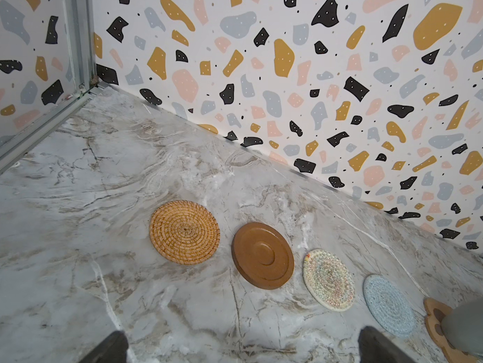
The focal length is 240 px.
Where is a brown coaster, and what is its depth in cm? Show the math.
Location: (263, 257)
Endpoints: (237, 231), (287, 280)
Size in pixels = sqrt((287 - 237)^2 + (280 - 231)^2) = 70 px
Real size ≈ 10.8 cm
Distance = focal length * real size / size in pixels = 240 * 10.8 / 70 = 37.0 cm
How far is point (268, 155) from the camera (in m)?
0.60
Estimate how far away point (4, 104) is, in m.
0.36
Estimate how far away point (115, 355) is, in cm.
8.5
